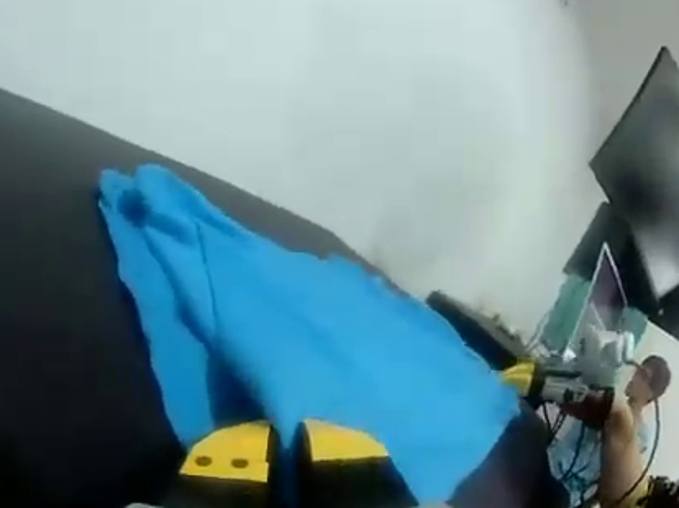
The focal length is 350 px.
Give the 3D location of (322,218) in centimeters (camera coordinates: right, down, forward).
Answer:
(-4.3, -9.0, 88.2)

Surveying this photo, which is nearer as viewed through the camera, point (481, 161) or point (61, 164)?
point (61, 164)

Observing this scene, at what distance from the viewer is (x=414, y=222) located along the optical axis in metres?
1.102

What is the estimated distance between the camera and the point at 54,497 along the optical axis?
0.050 meters

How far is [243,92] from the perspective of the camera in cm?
59.5

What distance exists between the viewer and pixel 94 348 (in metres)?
0.106

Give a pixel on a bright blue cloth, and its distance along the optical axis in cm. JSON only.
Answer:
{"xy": [297, 340], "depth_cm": 17.3}

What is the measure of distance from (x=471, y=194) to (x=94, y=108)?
1180 millimetres

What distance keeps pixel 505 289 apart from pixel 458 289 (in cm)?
55.9

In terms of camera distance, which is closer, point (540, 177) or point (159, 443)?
point (159, 443)

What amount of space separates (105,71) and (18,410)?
582 millimetres

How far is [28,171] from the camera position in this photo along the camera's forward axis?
0.175 m

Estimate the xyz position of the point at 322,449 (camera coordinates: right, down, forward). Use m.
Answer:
(-0.003, 0.054, 0.086)

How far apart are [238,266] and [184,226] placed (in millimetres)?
45

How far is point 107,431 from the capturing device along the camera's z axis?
0.082 m

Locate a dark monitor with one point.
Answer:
[661, 192]

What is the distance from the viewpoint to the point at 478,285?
1645 millimetres

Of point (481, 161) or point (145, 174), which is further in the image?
point (481, 161)

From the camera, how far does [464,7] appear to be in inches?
30.23

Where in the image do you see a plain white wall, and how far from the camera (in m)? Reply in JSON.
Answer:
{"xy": [248, 36], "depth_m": 0.539}
